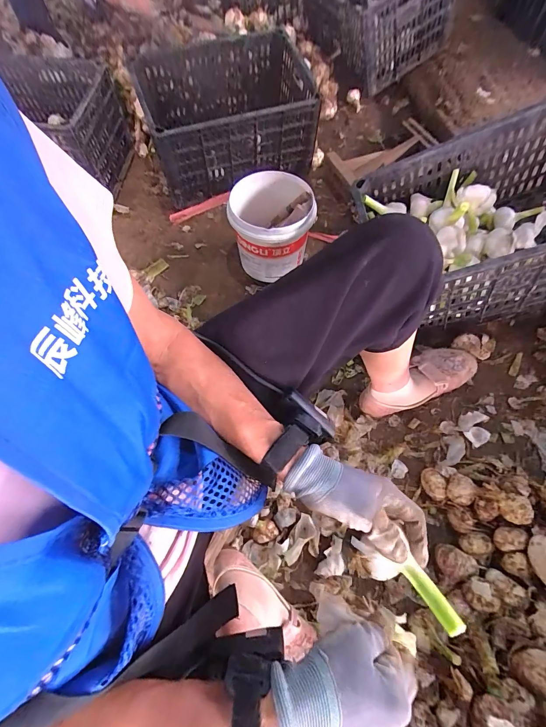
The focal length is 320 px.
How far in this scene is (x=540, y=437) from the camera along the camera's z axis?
615mm

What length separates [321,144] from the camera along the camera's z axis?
1.110m

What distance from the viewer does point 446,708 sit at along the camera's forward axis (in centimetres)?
44.0

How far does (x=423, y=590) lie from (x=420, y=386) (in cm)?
40.3

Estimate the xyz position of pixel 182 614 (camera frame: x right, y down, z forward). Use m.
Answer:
(-0.082, 0.229, 0.294)

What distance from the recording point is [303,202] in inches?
29.34

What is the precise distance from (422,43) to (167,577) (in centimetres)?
134.2

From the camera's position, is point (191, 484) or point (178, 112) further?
point (178, 112)

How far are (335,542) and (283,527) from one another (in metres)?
0.096

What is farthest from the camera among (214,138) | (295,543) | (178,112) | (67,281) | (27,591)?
(178,112)

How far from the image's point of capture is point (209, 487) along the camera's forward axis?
0.282m

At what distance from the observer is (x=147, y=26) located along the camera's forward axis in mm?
1310

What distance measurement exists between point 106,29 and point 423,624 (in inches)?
85.81

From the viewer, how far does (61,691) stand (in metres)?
0.211

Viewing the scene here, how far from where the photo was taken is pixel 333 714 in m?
0.235

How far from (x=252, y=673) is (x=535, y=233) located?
87.1 centimetres

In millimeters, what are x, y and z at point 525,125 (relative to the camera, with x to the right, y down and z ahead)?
(482, -455, 617)

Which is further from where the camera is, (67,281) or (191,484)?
(191,484)

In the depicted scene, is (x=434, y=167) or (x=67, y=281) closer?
(x=67, y=281)

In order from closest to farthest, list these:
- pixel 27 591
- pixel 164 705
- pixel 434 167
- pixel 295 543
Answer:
pixel 27 591 < pixel 164 705 < pixel 295 543 < pixel 434 167

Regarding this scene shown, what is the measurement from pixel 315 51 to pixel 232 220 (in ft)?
2.860

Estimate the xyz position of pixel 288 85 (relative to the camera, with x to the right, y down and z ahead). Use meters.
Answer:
(0.045, -0.826, 0.960)

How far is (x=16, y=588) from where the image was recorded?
0.128 meters
